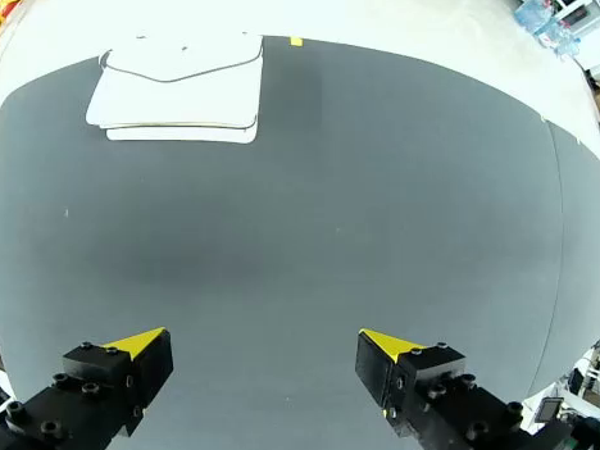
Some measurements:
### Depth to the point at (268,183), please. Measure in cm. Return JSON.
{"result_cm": 31.8}

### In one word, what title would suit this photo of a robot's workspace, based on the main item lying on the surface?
Handbag

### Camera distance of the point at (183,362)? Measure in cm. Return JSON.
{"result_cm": 29.9}

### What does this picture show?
Two black gripper fingers with yellow tips reach over a dark grey surface, with a white flap bag with a strap lying near the far edge.

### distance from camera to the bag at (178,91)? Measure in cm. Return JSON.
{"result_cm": 23.9}

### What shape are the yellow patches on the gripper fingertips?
Roughly triangular

